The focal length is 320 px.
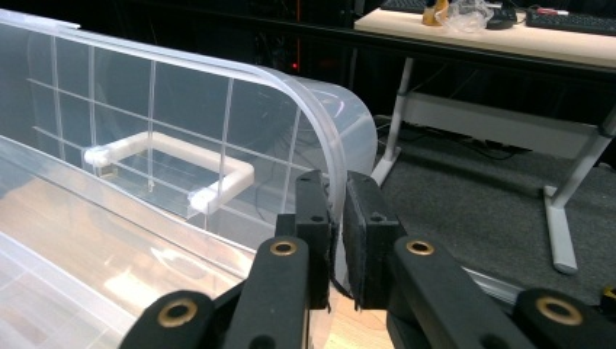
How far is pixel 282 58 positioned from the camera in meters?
1.746

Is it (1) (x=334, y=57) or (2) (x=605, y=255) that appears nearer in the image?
(2) (x=605, y=255)

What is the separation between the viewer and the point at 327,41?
90.0cm

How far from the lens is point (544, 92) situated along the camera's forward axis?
1356 mm

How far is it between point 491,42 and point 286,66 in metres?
1.204

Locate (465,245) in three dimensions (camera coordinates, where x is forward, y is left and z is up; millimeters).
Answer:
(1215, -611, -274)

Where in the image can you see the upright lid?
(220, 122)

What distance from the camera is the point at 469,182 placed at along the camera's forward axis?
4.930 ft

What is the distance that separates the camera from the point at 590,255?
118.2 cm

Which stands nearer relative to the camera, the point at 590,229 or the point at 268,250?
the point at 268,250

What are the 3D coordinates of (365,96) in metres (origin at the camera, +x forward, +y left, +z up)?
(1.830, -0.336, 0.449)

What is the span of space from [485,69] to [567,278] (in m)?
0.867

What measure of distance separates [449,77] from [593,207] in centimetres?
84.4

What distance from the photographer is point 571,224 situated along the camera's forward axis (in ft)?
4.250

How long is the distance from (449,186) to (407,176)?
0.195m

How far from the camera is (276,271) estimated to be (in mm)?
64

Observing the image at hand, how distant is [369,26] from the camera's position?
89.5cm

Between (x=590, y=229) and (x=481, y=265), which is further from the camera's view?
(x=590, y=229)
